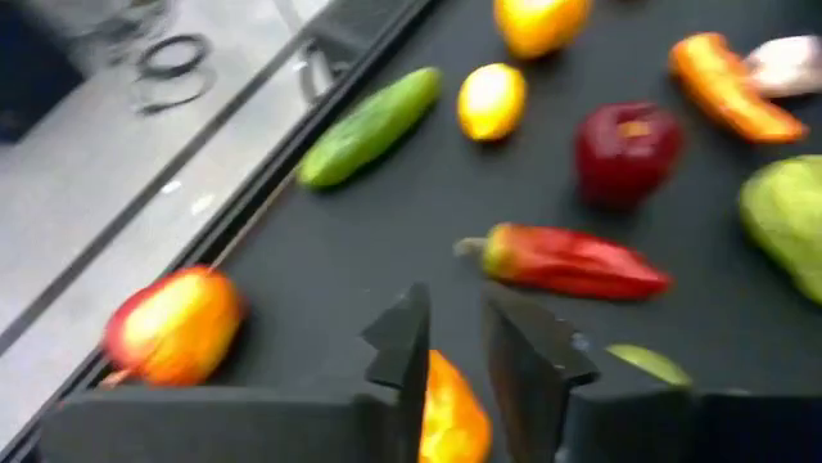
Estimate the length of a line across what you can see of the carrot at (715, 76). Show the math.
Real span ≈ 12.3 cm
Edges: (682, 40), (777, 143)
Span in pixels = sqrt((777 - 682)^2 + (143 - 40)^2) = 140 px
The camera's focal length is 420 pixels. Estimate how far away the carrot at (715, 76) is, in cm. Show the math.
Depth = focal length * real span / span in pixels = 420 * 12.3 / 140 = 36.9 cm
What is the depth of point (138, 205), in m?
1.514
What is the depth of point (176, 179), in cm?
154.5
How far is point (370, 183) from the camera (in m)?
0.382
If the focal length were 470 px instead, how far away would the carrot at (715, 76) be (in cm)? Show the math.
Depth = focal length * real span / span in pixels = 470 * 12.3 / 140 = 41.3 cm
